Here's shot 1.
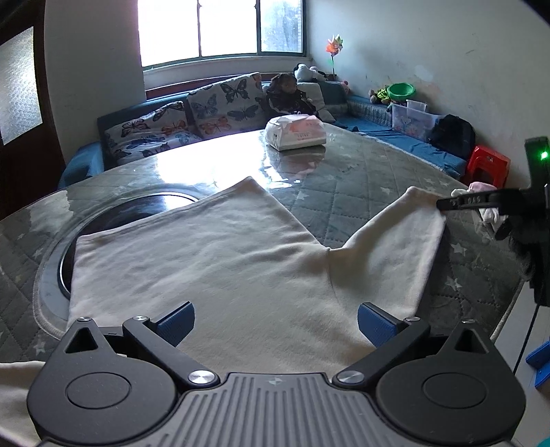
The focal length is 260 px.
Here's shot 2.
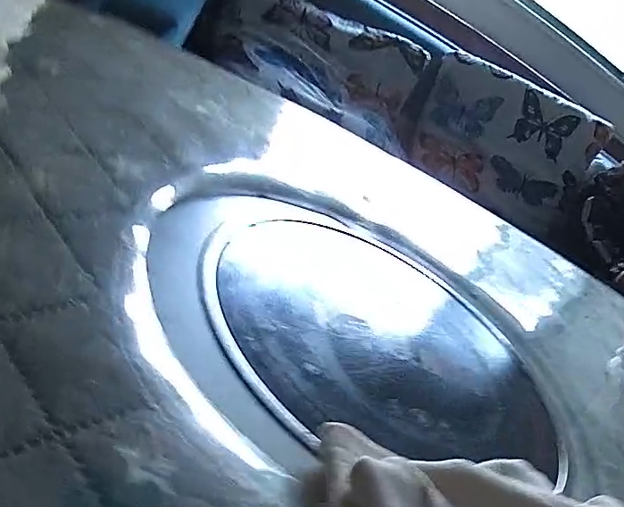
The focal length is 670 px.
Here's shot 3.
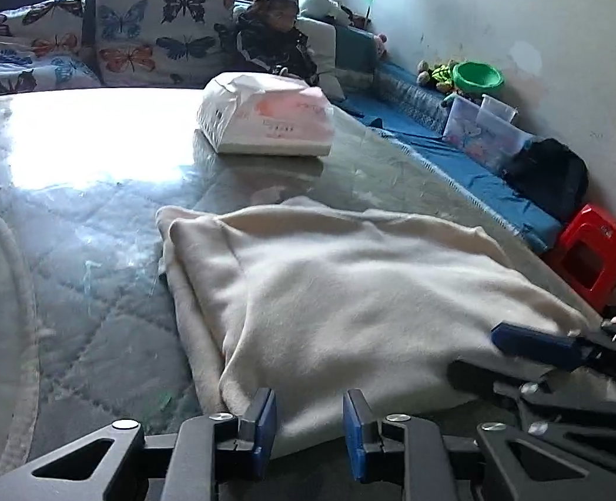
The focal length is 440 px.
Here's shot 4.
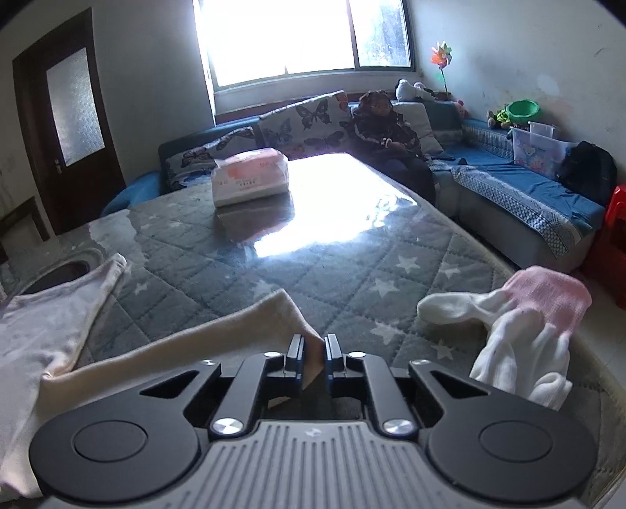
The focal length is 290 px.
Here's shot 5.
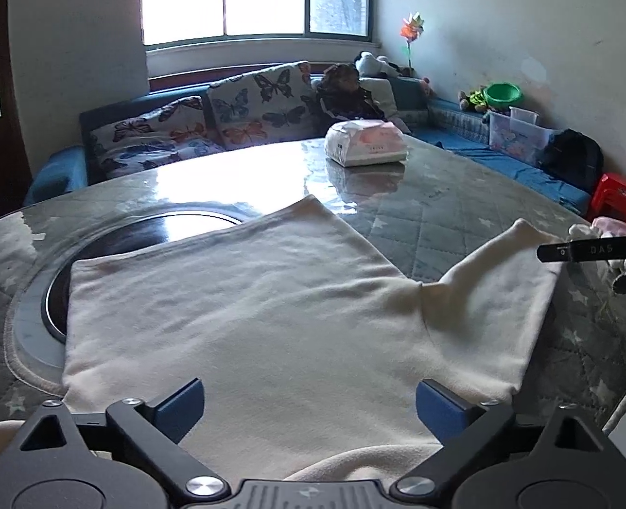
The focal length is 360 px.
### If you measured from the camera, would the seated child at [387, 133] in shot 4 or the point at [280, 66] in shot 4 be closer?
seated child at [387, 133] in shot 4

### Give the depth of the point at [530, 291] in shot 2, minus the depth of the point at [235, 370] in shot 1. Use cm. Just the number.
39.9

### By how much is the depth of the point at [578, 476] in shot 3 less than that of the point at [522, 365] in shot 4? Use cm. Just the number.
6.8

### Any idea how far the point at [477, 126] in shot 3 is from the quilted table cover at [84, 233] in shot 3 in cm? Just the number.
199.3

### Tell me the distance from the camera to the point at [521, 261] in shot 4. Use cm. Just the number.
115.0

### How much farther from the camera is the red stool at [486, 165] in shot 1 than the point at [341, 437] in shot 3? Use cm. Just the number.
110.6

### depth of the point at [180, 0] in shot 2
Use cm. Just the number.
139.7

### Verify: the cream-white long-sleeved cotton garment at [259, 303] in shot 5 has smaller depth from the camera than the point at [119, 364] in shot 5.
no

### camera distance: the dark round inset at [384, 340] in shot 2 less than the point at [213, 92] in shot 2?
yes

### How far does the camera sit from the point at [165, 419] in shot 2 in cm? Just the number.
22.6

